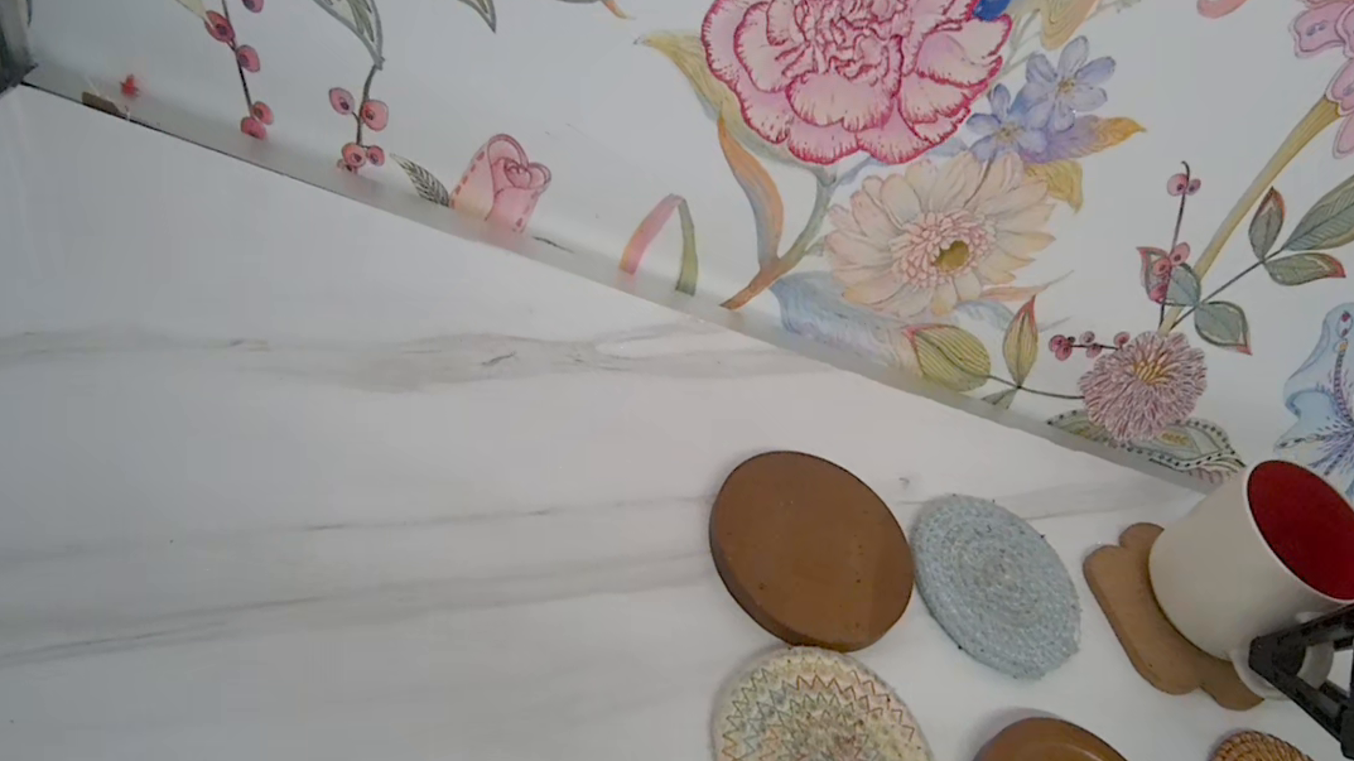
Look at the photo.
With sorted(objs, key=lambda o: -o.x), would the grey coaster at 992,577 appear before or after a detection at the image's centre column? Answer in JSON. Answer: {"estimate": "before"}
Sliding the camera sideways to get the grey coaster at 992,577 out of the shot quickest, which way should it move, left or right? Answer in JSON. Answer: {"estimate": "left"}
